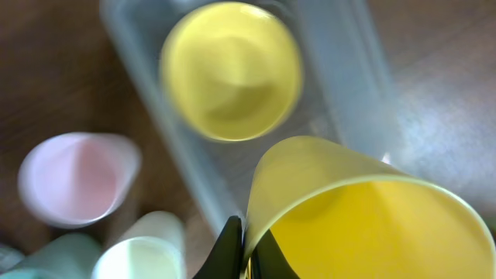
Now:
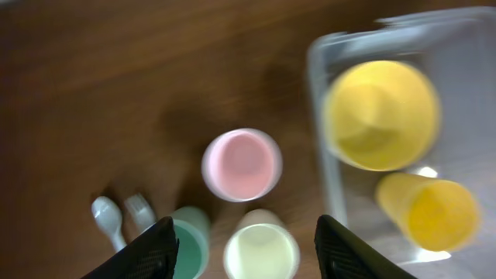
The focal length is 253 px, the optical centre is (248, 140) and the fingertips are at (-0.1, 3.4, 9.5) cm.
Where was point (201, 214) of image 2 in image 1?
[83, 239]
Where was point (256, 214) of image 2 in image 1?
[141, 221]
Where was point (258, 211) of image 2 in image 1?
[145, 217]
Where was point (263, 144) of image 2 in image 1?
[98, 145]
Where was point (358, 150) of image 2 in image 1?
[231, 119]
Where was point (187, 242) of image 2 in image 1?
out of view
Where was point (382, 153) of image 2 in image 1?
[260, 114]
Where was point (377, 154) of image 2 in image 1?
[254, 118]
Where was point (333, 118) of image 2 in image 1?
[190, 90]
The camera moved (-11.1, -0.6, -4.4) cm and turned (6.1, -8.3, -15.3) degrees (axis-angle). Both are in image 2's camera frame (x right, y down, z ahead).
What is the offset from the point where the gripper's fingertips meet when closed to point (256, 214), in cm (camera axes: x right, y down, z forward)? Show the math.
Same point in image 1: (141, 221)
Lens distortion: small
Without the rotation = (141, 221) rotated by (-6.1, 8.3, 15.3) degrees = (159, 220)
Parallax in x = 159 - 256 = -97 px
Pixels from centre = 159 - 248 = -89 px
Depth = (focal length · move right - pixels from centre · move ahead) / parallax = (253 · (-11.1) - (-89) · (-4.4)) / (-97) = (-2808.3 - 391.6) / (-97) = -3199.9 / (-97) = 33.0 cm
Right of the camera = (x - centre x) · depth / focal length = (256 - 248) · 33.0 / 253 = 1.0 cm
Down from the camera = (y - centre y) · depth / focal length = (214 - 140) · 33.0 / 253 = 9.7 cm
Offset = (right, down, depth) - fingertips = (1.0, 9.7, 33.0) - (-0.1, 3.4, 9.5) = (1.1, 6.3, 23.5) cm
Between the fingers? no
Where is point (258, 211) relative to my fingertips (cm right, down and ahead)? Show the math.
Same point in image 1: (145, 217)
Lens distortion: small
Without the rotation = (145, 217) rotated by (-6.1, 8.3, 15.3) degrees = (163, 217)
Parallax in x = 163 - 258 = -95 px
Pixels from centre = 163 - 248 = -85 px
Depth = (focal length · move right - pixels from centre · move ahead) / parallax = (253 · (-11.1) - (-85) · (-4.4)) / (-95) = (-2808.3 - 374) / (-95) = -3182.3 / (-95) = 33.5 cm
Right of the camera = (x - centre x) · depth / focal length = (258 - 248) · 33.5 / 253 = 1.3 cm
Down from the camera = (y - centre y) · depth / focal length = (211 - 140) · 33.5 / 253 = 9.4 cm
Offset = (right, down, depth) - fingertips = (1.3, 9.4, 33.5) - (-0.1, 3.4, 9.5) = (1.4, 6.0, 24.0) cm
Between the fingers? no
